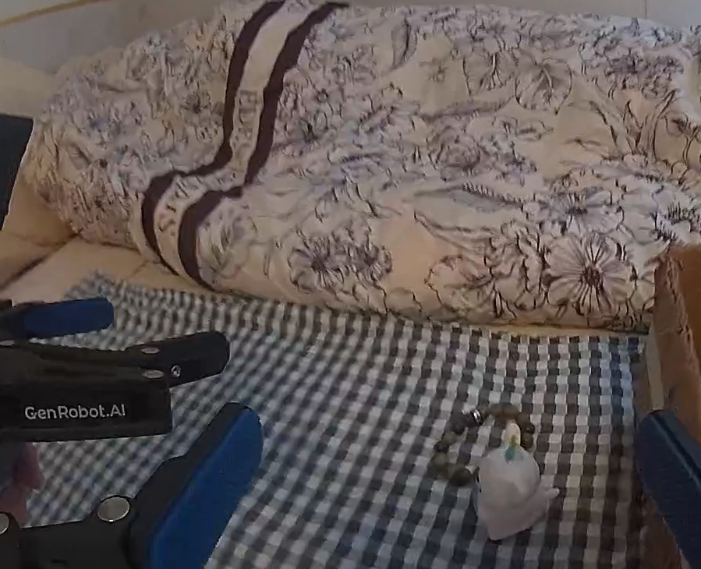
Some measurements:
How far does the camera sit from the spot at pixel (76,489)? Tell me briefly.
The range from the camera to the spot at pixel (76,489) is 14.3 inches.

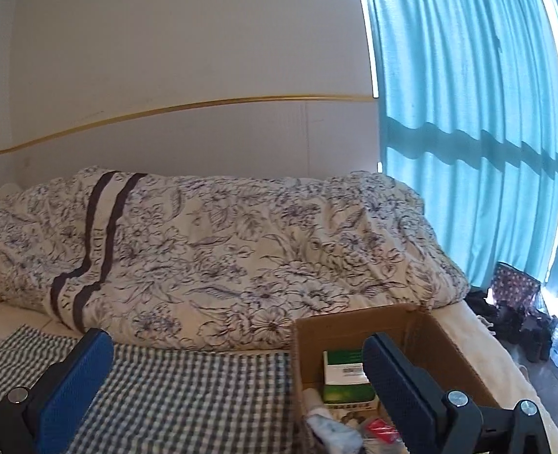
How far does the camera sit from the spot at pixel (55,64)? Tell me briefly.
The range from the camera to the spot at pixel (55,64) is 44.8 inches.

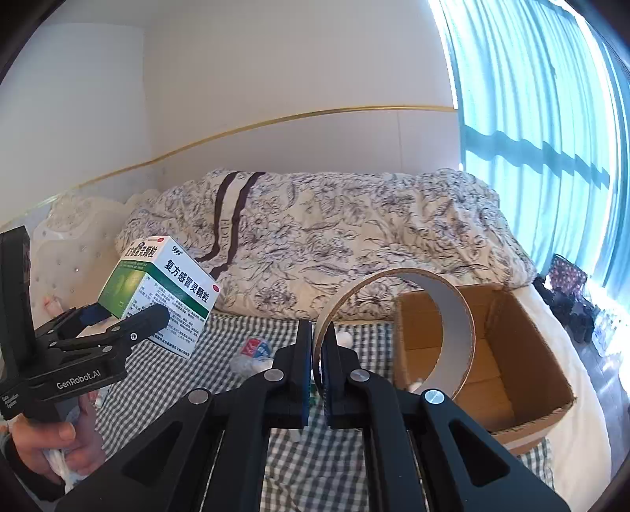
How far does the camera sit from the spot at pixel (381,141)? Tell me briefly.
The range from the camera to the spot at pixel (381,141) is 43.0 inches.

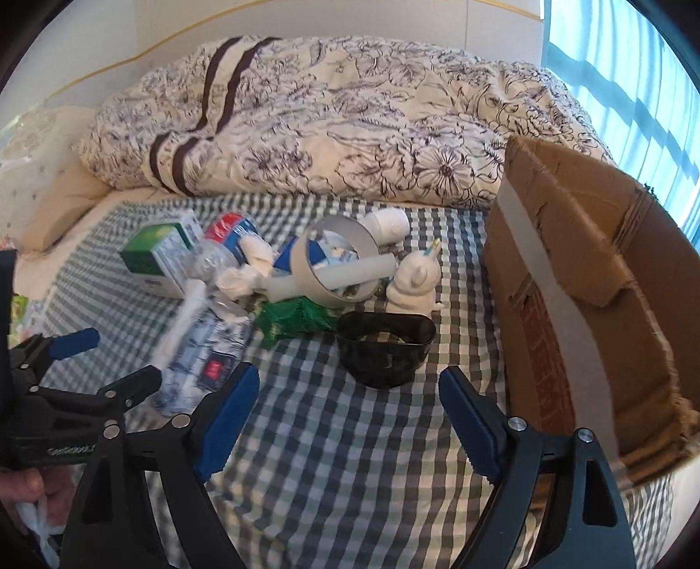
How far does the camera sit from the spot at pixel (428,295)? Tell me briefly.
The range from the camera to the spot at pixel (428,295) is 9.0 inches.

